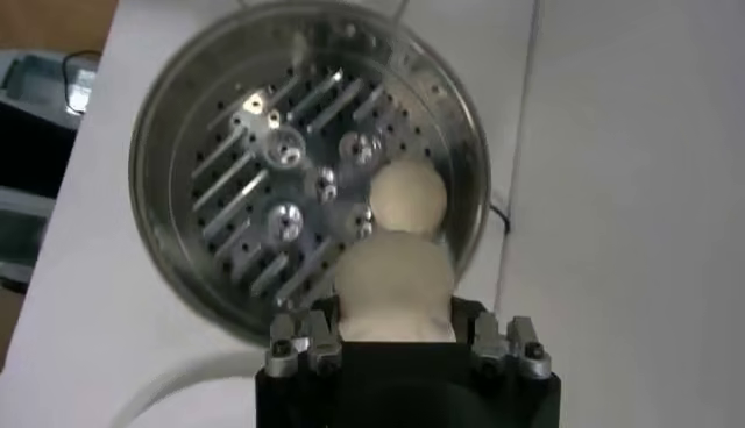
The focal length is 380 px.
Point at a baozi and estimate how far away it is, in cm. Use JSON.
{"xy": [405, 193], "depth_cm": 35.4}
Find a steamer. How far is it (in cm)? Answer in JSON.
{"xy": [208, 128], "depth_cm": 36.7}
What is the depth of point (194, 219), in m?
0.354
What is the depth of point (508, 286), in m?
0.564
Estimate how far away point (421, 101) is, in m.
0.399
